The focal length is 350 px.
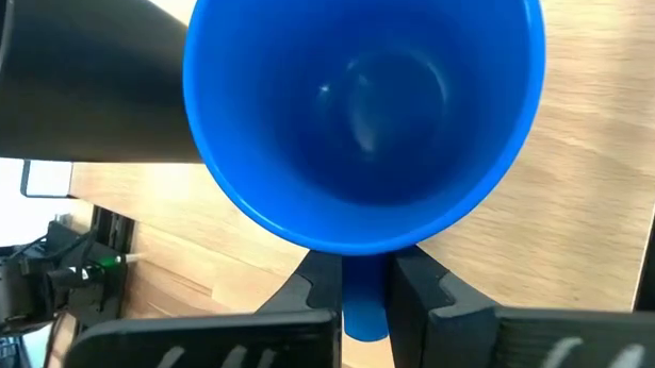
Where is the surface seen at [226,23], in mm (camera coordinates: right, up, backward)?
(-26, 41, -89)

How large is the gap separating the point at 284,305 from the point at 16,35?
0.10 meters

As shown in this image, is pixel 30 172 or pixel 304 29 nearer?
pixel 304 29

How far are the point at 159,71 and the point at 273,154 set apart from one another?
6.0 cm

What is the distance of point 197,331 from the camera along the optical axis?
0.04 m

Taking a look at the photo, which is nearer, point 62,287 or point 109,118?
point 109,118

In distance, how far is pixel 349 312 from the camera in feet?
0.31

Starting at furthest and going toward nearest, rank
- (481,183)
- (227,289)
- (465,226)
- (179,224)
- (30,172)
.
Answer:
(227,289)
(30,172)
(179,224)
(465,226)
(481,183)

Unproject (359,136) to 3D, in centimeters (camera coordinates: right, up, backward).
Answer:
(1.3, 1.9, -14.1)

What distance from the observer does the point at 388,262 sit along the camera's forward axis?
88 millimetres

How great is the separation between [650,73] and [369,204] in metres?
0.12

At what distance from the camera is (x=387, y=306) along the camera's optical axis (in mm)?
90

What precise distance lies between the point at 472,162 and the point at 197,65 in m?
0.07

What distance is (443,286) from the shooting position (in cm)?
6.8

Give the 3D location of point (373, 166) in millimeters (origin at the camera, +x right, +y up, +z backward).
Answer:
(18, 7, -139)

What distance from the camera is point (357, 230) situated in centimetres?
8.6

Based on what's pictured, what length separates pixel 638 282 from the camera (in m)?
0.12

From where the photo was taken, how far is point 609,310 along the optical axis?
128mm

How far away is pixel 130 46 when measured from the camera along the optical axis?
117 mm

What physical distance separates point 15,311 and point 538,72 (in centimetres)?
53.3

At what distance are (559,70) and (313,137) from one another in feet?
0.34

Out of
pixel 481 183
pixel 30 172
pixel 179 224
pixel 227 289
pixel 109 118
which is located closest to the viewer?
pixel 481 183

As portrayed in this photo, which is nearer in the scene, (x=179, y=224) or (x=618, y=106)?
(x=618, y=106)
